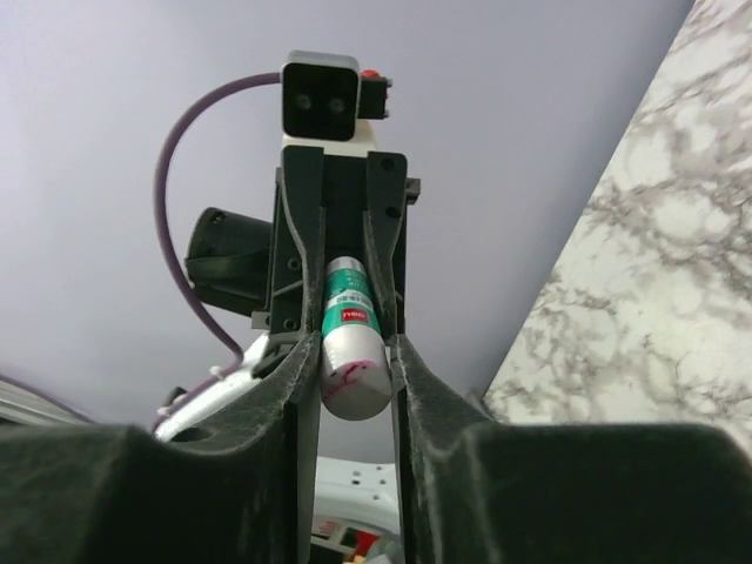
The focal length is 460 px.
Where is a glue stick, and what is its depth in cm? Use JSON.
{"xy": [356, 382], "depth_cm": 12.2}
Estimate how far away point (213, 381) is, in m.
0.425
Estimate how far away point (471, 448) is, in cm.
3.8
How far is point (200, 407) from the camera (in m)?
0.416
